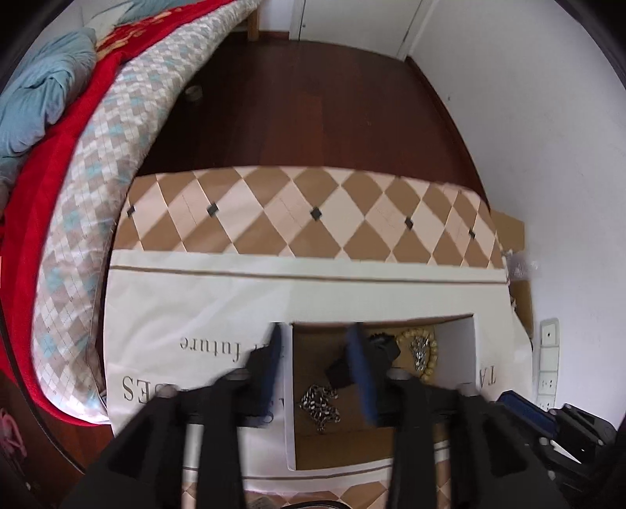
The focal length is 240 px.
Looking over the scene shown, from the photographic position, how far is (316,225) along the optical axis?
26.8cm

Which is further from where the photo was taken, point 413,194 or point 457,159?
point 457,159

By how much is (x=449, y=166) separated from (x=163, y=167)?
51.29 inches

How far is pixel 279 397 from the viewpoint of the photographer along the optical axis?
21.1 centimetres

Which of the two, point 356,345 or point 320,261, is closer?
point 356,345

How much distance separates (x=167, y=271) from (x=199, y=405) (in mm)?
204

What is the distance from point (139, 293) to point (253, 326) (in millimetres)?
139

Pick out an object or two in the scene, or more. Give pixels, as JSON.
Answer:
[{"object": "silver chain", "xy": [319, 405]}]

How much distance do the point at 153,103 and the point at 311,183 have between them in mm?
397

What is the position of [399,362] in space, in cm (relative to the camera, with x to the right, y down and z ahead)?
(9.3, 10.6, 23.8)

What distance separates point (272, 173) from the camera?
279mm

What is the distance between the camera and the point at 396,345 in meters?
0.206

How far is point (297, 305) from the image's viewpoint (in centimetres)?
24.1

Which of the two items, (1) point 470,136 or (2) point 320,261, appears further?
(1) point 470,136

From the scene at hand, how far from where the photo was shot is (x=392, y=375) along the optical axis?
82mm

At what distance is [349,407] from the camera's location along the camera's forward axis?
0.712 ft

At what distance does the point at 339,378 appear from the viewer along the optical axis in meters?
0.184

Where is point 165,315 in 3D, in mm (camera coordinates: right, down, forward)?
(-157, 52, 215)
